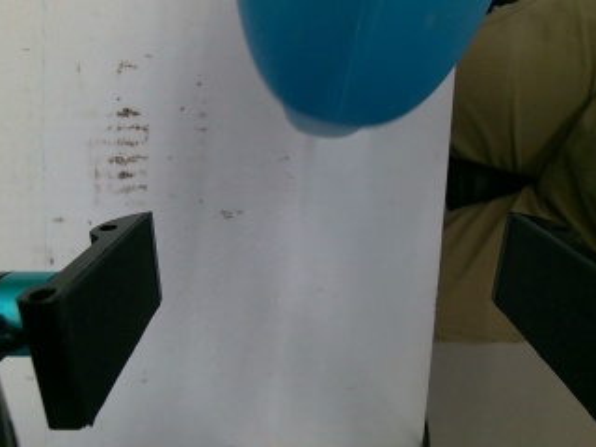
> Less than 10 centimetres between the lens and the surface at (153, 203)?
No
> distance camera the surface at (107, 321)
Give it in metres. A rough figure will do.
About 0.08 metres
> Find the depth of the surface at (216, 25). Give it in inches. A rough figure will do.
About 11 inches
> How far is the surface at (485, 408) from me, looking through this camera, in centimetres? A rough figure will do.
About 96 centimetres
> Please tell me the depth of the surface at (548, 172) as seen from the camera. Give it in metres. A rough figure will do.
About 0.43 metres
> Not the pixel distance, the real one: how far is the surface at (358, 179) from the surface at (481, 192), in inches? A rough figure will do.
About 10 inches
